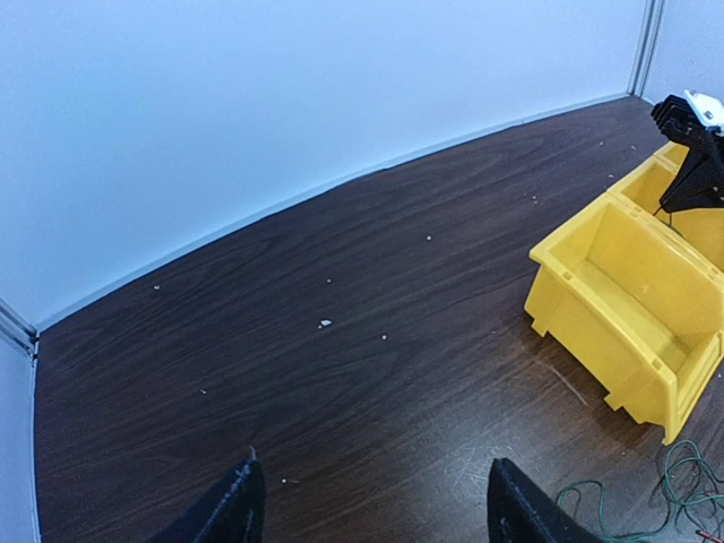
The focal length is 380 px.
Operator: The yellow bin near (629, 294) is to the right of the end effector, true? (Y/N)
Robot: Y.
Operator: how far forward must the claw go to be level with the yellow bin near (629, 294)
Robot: About 219 millimetres.
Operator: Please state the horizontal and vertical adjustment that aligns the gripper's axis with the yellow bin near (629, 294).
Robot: Right: 246 millimetres / down: 52 millimetres.
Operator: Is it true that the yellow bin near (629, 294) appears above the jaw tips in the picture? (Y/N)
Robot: Y.
